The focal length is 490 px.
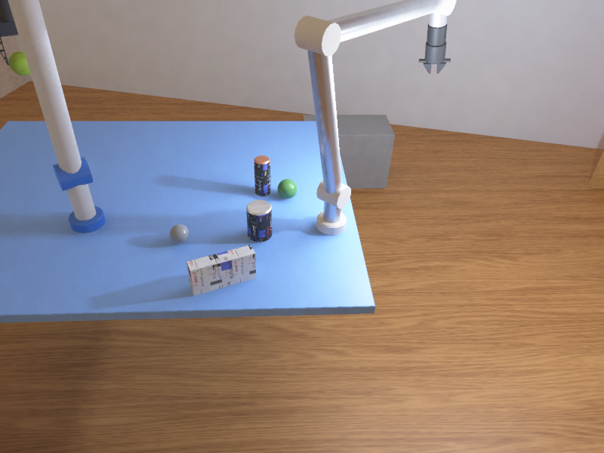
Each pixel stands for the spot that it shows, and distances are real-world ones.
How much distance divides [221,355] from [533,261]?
163.6 centimetres

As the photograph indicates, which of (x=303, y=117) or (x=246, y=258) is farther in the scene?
(x=303, y=117)

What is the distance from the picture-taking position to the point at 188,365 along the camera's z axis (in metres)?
1.958

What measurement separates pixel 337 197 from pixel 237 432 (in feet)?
3.098

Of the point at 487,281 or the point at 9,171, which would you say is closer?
the point at 9,171

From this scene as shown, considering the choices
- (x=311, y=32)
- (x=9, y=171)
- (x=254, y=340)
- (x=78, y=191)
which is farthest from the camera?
(x=254, y=340)

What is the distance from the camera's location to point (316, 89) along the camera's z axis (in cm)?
116.2

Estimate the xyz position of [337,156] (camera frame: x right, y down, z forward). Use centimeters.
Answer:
(9.8, -19.0, 132.8)

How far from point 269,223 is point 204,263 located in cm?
26.4

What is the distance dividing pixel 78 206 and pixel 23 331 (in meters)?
0.960

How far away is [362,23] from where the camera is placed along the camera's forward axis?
3.802 ft

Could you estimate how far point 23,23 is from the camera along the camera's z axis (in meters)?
1.061

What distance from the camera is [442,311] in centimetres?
222.1

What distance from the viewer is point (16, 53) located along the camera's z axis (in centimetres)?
153.9

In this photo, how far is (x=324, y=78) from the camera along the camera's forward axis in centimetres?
113.6

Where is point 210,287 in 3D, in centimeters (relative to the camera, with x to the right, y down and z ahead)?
(-24.3, 16.1, 129.4)

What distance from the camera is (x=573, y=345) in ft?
6.861
